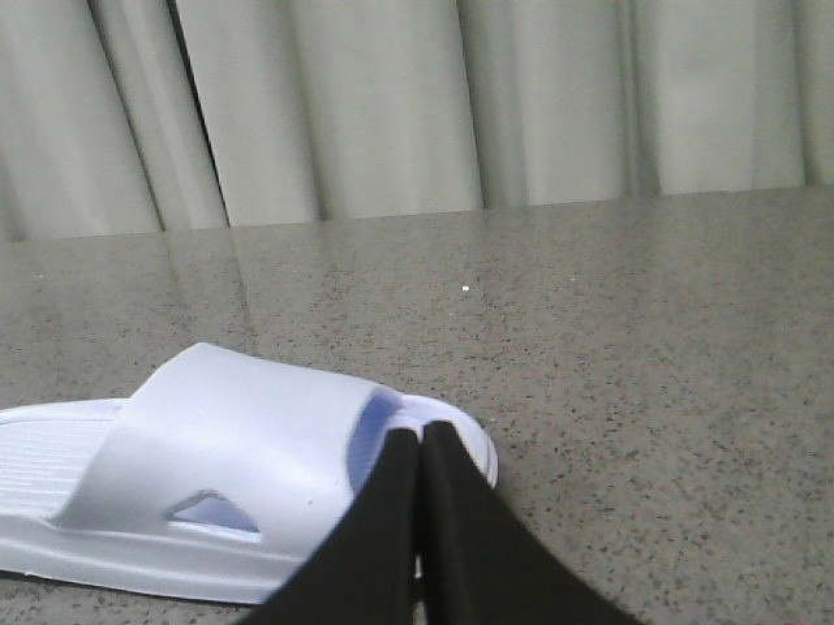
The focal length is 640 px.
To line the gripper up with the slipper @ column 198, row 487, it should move 7.1 centimeters left and 5.7 centimeters down.
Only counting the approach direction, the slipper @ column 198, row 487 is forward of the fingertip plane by 7.3 centimeters.
